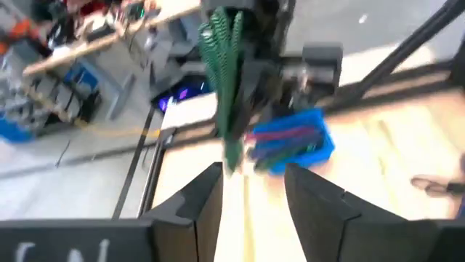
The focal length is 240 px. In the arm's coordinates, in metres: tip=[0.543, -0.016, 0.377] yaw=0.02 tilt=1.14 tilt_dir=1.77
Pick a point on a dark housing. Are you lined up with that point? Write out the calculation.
Dark housing: at (65, 244)
Where the gripper would land if lowered vertically: below the picture
Offset right in the picture ≈ -0.014 m
Offset up in the picture ≈ -0.050 m, ignoring height (the point only appears above the landing spot because of the viewpoint)
Picture right, in the arm's axes = (cos(yaw), sin(yaw)) = (cos(0.02), sin(0.02)) = (1.000, 0.020)
Picture up, in the arm's axes = (-sin(yaw), cos(yaw)) = (-0.020, 1.000)
Move = offset right · picture right + offset up · picture up = -0.014 · (1.000, 0.020) + (-0.050) · (-0.020, 1.000) = (-0.013, -0.050) m
New position = tip + move = (0.543, -0.016) + (-0.013, -0.050) = (0.530, -0.066) m
Length of the move = √((-0.013)² + (-0.050)²) = 0.052 m
Lined up (within 0.02 m)? 0.052 ≥ 0.02, so no
